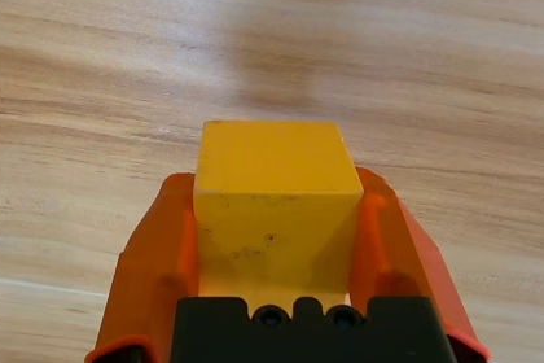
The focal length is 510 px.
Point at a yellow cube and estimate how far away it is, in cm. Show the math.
Pixel: (277, 196)
Endpoints: (196, 216), (356, 216)
Span in the image = 356 - 196 = 160 px
Actual span: about 3.9 cm
Distance = focal length * actual span / span in the image = 510 * 3.9 / 160 = 12.4 cm
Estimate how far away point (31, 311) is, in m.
0.272
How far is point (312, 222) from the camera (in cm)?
12.5
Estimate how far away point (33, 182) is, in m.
0.232
